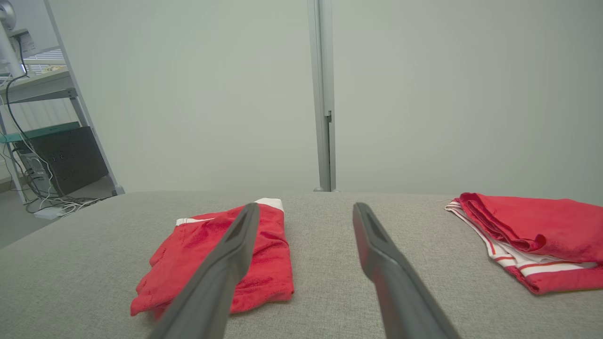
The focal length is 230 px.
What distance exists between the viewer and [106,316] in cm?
24.4

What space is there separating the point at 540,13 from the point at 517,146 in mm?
317

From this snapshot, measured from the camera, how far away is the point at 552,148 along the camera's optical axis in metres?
0.597

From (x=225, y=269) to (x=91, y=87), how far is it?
4.034ft

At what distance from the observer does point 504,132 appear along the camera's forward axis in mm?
617

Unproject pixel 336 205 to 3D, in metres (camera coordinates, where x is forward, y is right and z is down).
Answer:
(0.433, 0.066, 0.032)

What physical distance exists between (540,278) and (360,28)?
2.131 feet

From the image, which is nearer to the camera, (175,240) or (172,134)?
(175,240)

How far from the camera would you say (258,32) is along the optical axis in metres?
0.684

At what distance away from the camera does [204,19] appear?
701 millimetres

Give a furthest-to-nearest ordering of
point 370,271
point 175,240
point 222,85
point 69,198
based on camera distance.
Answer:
point 69,198 → point 222,85 → point 175,240 → point 370,271

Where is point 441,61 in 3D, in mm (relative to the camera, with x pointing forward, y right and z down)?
(592, 363, -327)

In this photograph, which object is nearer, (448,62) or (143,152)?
(448,62)

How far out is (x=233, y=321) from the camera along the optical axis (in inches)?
8.82

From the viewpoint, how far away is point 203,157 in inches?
35.68

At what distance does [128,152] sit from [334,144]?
878mm

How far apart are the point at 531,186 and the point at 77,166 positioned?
248.7 centimetres

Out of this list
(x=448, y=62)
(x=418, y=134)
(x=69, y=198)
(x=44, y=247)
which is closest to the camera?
(x=44, y=247)

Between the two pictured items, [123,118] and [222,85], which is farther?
[123,118]

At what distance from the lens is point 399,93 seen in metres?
0.646

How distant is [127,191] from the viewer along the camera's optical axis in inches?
42.10

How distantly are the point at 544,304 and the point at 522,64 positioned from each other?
0.619 metres

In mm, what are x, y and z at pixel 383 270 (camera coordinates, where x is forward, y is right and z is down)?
(74, 26, 27)
